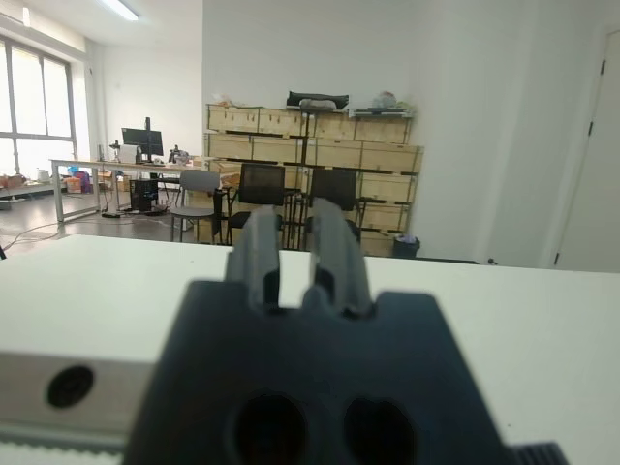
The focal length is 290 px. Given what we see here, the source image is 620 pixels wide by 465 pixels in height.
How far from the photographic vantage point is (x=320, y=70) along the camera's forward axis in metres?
2.76

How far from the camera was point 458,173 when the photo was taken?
7.872ft

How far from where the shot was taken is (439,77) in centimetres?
227.3

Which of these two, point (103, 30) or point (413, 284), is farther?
point (103, 30)

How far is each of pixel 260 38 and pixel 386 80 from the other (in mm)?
1278

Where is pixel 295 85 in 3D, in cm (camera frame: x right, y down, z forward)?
(3.0, -145.7, 280.8)

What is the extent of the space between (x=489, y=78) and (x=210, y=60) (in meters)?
2.46

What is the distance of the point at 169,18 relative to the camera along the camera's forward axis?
146.94 inches

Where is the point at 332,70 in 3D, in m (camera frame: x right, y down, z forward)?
(0.384, -1.576, 2.750)

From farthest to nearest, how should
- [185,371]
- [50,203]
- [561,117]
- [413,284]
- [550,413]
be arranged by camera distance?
[50,203] → [561,117] → [413,284] → [550,413] → [185,371]

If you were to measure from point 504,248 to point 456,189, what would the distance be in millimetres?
609

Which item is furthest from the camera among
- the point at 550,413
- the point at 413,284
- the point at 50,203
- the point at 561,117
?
the point at 50,203

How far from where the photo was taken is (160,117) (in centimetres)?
462.2

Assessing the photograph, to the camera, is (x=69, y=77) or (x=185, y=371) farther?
(x=69, y=77)

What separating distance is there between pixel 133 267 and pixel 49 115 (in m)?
5.56

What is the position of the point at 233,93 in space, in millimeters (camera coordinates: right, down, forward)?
(-596, -1420, 2888)

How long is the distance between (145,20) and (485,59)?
4.14 m

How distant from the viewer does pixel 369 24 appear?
2.63m

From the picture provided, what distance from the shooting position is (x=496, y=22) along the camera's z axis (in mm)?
2074

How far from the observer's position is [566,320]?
0.43 m

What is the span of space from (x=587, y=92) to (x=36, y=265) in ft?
10.15

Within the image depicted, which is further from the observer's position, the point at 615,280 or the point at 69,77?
the point at 69,77

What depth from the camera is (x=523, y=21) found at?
2.07 m
